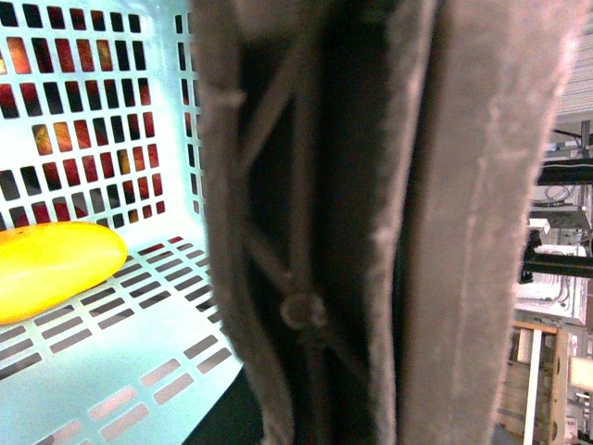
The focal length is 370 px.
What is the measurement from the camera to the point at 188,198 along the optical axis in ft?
1.117

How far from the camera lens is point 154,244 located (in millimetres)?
329

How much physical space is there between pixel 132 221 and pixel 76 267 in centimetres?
7.2

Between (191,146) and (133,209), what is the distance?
75 mm

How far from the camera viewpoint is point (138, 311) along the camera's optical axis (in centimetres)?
26.2

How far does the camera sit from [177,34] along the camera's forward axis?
287 millimetres

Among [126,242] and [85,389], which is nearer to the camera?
[85,389]

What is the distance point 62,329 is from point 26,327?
2.4 cm

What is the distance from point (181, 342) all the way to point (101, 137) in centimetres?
16.0

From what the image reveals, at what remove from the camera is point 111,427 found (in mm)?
189

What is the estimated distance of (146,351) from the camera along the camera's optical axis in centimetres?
23.4

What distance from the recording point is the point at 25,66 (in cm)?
23.1

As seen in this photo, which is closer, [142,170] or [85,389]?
[85,389]

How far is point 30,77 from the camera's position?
0.231 m

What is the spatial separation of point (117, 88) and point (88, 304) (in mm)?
157

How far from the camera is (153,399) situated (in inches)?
8.10

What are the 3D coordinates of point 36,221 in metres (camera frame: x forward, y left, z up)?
(0.263, 0.187, 0.005)

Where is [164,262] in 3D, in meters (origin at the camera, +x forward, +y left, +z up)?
(0.313, 0.111, -0.030)

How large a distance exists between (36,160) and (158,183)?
0.307 feet

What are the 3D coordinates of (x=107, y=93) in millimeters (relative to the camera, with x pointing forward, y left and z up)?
(262, 135, 96)
